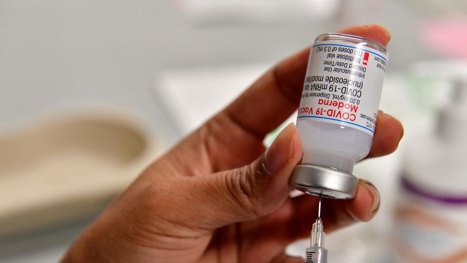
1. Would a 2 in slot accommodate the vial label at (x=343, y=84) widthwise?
Yes
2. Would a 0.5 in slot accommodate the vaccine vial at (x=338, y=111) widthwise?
No
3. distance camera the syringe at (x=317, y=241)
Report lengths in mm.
The depth is 210 mm.
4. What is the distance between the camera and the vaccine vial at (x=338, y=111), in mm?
Around 196 mm.
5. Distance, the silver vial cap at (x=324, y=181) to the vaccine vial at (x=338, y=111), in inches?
Approximately 0.8 in.
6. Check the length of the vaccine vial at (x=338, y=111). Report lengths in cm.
I make the vaccine vial at (x=338, y=111) about 4.9 cm.
